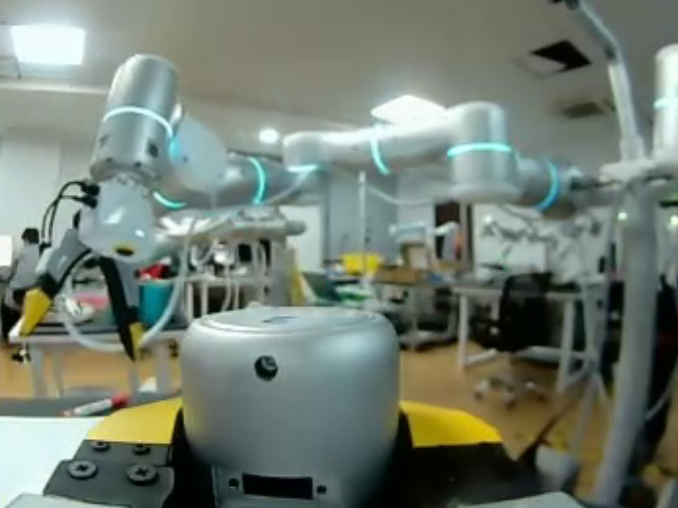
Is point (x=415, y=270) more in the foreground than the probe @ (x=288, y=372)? no
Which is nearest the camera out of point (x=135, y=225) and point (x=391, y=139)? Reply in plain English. Point (x=135, y=225) is closer.
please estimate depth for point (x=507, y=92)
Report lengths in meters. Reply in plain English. 3.688 m, roughly.
